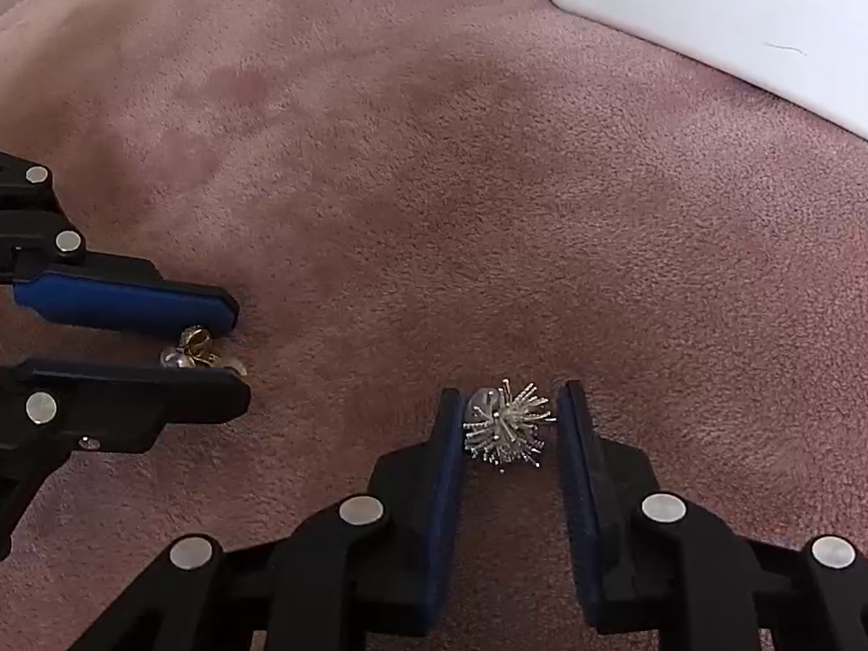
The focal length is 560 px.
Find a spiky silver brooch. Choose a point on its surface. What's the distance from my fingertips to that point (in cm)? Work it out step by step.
Where the fingertips would meet: pixel (518, 414), depth: about 12.9 cm
Spiky silver brooch: pixel (502, 428), depth: about 11.8 cm
Ahead = object depth - fingertip depth = 11.8 - 12.9 = -1.1 cm
Right of the fingertips: about -0.4 cm
Down from the fingertips: about 0.0 cm
Total distance = sqrt(ahead^2 + right^2 + down^2) = sqrt((-1.1)^2 + (-0.4)^2 + 0.0^2) = 1.2 cm
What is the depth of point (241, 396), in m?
0.114
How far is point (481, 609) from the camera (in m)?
0.095
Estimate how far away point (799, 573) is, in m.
0.065
